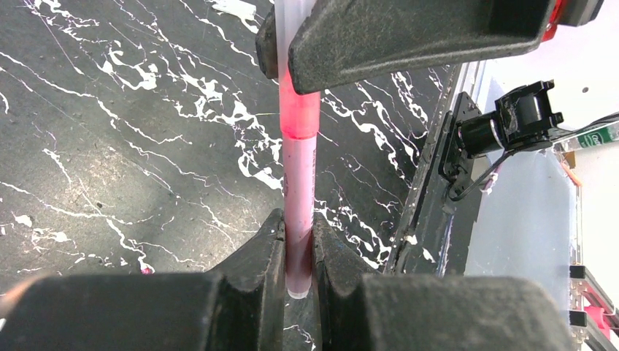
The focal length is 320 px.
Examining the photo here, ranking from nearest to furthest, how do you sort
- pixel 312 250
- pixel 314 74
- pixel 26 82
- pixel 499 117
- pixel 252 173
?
1. pixel 314 74
2. pixel 312 250
3. pixel 26 82
4. pixel 252 173
5. pixel 499 117

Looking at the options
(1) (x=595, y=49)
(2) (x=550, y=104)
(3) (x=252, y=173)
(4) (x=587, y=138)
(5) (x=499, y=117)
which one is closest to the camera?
(3) (x=252, y=173)

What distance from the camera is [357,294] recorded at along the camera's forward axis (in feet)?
0.134

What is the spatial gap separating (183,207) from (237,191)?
0.163 feet

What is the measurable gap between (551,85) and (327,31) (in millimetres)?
471

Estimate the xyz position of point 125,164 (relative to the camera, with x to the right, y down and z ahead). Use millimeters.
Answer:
(-136, -10, 238)

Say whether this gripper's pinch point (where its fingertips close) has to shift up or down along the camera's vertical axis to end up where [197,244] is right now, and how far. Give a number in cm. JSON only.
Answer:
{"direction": "down", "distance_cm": 3.6}

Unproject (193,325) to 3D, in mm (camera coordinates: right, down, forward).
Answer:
(-11, 15, 33)

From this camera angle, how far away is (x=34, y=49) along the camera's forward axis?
22.0cm

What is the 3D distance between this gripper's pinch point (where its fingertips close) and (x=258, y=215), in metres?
0.150

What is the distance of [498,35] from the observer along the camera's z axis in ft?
0.324

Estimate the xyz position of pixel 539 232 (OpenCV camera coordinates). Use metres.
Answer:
(0.496, 0.114, 0.657)

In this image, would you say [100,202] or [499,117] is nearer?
[100,202]

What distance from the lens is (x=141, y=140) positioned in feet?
0.814

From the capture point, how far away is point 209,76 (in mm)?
294

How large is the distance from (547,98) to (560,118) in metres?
0.032

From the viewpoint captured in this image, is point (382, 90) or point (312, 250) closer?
point (312, 250)

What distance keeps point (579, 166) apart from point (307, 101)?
3.041 m

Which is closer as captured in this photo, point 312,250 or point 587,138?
point 312,250

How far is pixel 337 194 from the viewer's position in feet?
1.164

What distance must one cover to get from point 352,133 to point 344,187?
0.237 feet

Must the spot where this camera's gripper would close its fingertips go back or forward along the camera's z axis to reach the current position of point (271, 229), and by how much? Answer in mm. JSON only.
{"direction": "back", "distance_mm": 36}

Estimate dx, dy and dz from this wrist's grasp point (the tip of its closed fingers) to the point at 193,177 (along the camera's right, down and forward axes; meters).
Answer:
(-0.091, -0.019, 0.116)

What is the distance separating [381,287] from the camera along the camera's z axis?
34mm

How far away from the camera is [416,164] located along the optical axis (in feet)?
1.488

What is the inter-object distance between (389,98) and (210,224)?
1.028 feet

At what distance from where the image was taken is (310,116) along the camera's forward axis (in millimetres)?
89
